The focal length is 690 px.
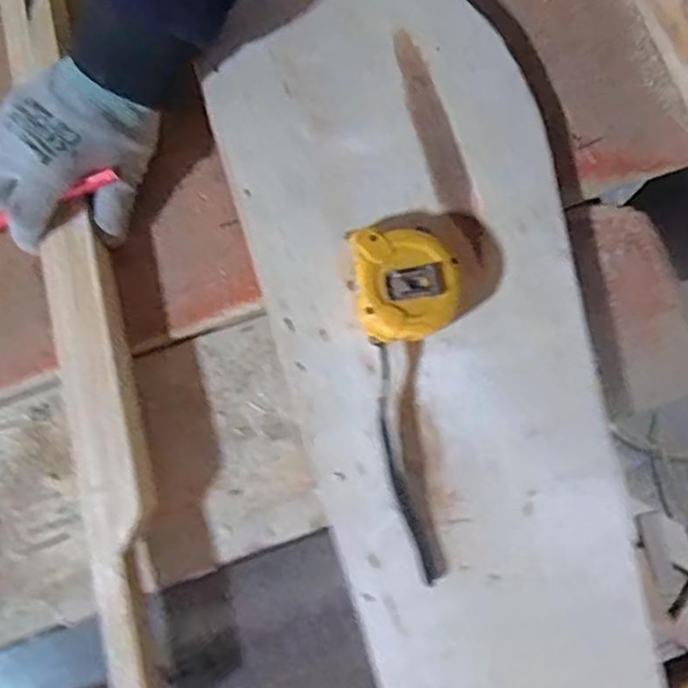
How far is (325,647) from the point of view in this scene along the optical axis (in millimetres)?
454

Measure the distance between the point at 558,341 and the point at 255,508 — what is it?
0.738ft

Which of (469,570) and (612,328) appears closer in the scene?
(469,570)

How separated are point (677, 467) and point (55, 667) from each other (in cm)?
113.3

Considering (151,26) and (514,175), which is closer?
(151,26)

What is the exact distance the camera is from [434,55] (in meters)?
0.462

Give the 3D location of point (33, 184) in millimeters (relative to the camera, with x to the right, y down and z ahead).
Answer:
(-188, -98, 416)

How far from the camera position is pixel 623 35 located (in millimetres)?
487

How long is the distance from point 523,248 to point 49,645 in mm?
400

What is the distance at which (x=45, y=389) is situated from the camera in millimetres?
483

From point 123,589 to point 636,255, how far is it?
1.302 feet

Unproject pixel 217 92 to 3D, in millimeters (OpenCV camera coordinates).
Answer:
(-83, -166, 441)

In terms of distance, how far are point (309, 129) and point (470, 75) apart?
12.4cm

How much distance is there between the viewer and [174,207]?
1.585 feet

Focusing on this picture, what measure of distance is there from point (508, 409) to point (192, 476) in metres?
0.215

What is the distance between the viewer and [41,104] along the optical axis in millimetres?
415

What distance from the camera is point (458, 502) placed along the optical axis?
1.399ft

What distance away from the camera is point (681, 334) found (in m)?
0.467

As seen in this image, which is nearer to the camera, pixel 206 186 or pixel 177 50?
pixel 177 50

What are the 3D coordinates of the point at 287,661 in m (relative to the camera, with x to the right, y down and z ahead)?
(-0.034, 0.196, 0.453)

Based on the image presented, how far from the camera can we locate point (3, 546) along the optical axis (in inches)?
18.69
